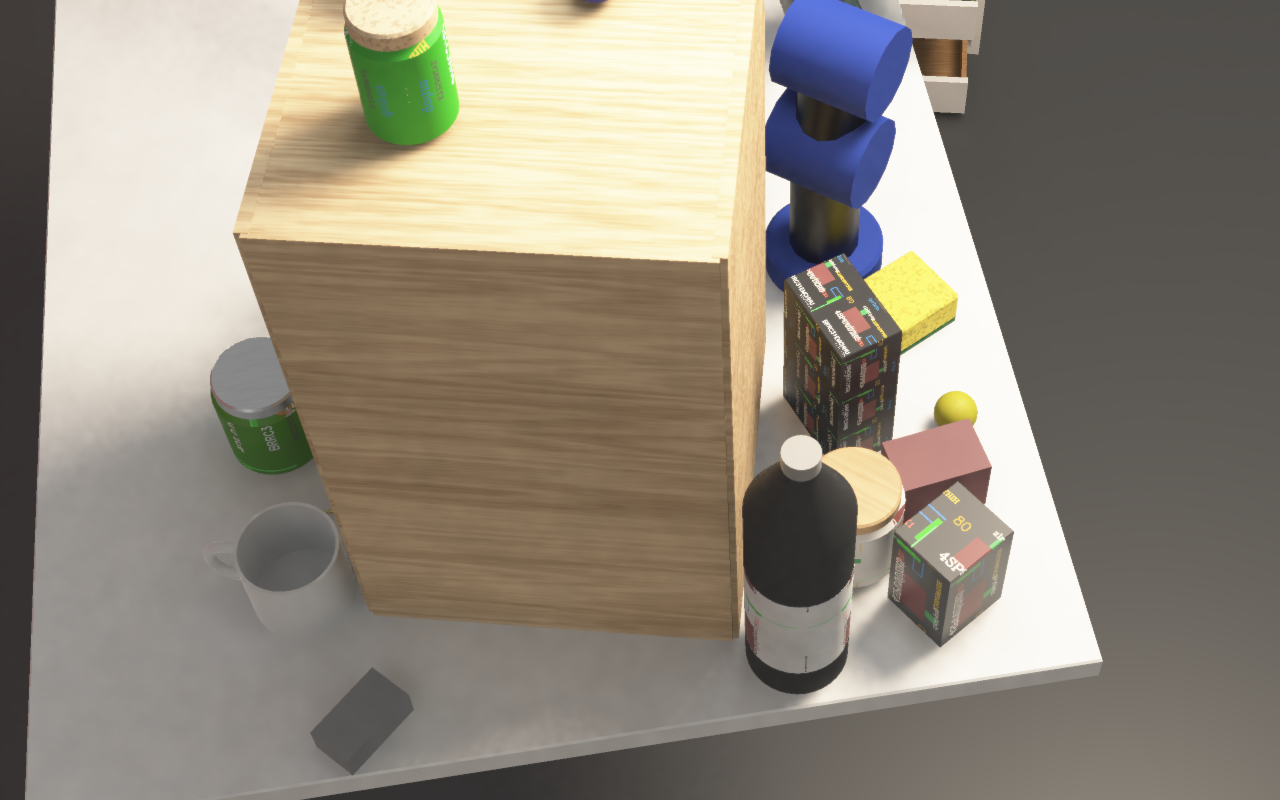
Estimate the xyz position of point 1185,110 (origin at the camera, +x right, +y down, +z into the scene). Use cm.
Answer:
(90.2, -47.9, 322.8)

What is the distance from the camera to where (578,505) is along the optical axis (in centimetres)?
151.9

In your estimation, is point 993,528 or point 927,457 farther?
point 927,457

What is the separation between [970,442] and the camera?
67.22 inches

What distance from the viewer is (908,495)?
5.548ft

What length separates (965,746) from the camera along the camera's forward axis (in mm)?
2619

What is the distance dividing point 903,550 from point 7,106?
90.33 inches

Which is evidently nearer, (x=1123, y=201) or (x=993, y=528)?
(x=993, y=528)

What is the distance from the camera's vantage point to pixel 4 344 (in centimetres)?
309.1

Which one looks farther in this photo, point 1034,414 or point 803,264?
point 1034,414

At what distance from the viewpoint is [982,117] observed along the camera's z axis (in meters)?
3.244

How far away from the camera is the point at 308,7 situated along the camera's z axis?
4.579 feet

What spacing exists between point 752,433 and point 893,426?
0.140m

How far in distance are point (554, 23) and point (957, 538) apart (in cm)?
54.2

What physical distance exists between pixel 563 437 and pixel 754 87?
11.49 inches

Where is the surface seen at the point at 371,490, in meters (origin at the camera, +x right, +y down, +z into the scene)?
(-0.211, 0.071, 1.535)

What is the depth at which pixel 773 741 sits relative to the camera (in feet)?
8.658
